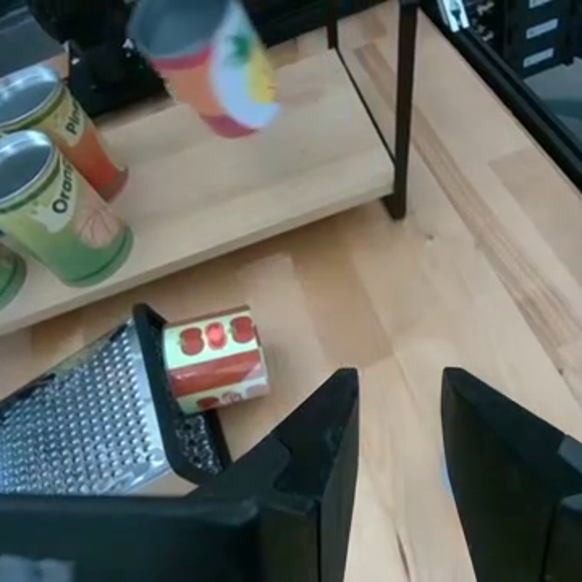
L/R of the orange can at (29, 102) w.r.t. gripper ... left
alignment offset from the gripper's centerline to the metal grater at (65, 442) (inches) ... left 7.1 and down 5.3
wrist frame vert delta from the gripper axis to the orange can at (29, 102) (inches) ... up 2.3
the metal grater at (65, 442) offset from the jaw tips along pointing direction (inches) ... 6.6
the orange can at (29, 102) distance along gripper axis (inches) ... 12.8
